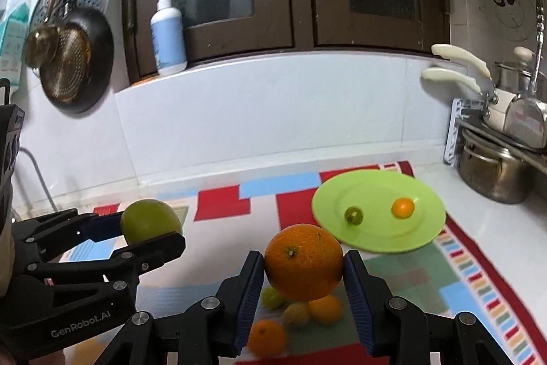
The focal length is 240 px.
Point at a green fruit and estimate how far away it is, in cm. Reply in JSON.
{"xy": [146, 219], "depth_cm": 13.6}
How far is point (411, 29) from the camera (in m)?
0.437
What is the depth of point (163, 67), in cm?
35.4
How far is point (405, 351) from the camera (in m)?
0.050
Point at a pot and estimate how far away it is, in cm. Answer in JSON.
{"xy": [490, 169], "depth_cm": 37.1}
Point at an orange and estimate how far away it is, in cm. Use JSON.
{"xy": [303, 257], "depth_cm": 10.7}
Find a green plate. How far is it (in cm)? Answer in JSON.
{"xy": [371, 191], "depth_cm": 43.6}
